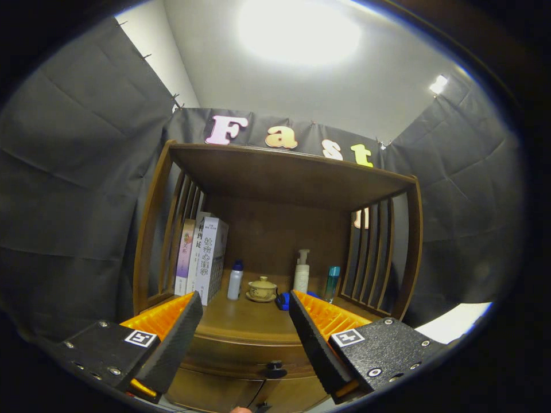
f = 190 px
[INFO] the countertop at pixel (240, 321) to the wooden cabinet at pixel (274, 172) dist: 38 centimetres
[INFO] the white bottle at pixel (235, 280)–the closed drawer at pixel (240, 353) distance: 25 centimetres
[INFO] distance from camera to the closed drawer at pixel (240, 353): 22 centimetres
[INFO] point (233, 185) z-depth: 52 centimetres
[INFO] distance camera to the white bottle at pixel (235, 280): 46 centimetres
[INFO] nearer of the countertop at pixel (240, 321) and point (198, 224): the countertop at pixel (240, 321)
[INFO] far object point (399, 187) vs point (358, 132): point (358, 132)
